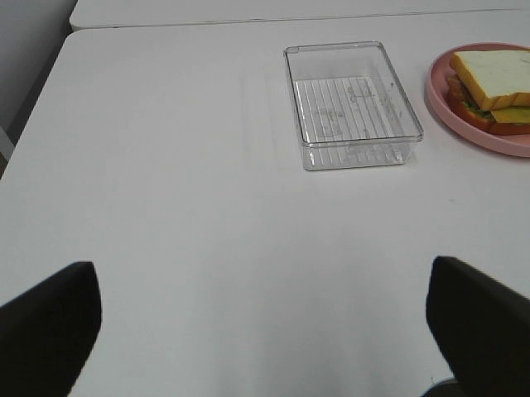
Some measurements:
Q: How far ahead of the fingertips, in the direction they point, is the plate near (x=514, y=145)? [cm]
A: 33.7 centimetres
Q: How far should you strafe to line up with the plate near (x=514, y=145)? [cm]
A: 28.4 centimetres right
